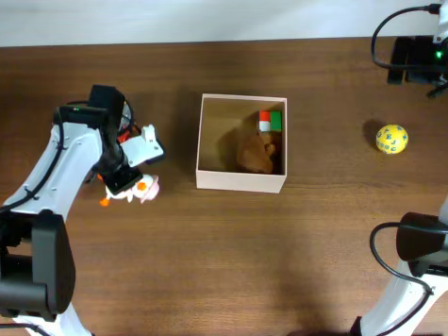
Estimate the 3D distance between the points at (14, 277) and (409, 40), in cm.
62.2
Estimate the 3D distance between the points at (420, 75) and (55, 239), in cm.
53.6
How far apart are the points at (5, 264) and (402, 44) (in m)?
0.614
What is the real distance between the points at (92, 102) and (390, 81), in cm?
46.8
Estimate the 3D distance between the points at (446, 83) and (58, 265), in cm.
57.2
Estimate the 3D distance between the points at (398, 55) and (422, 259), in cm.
30.3
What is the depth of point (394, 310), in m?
0.607
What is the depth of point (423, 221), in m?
0.508
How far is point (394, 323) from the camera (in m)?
0.623
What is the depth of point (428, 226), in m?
0.494
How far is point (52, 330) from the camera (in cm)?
54.9
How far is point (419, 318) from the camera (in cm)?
60.9
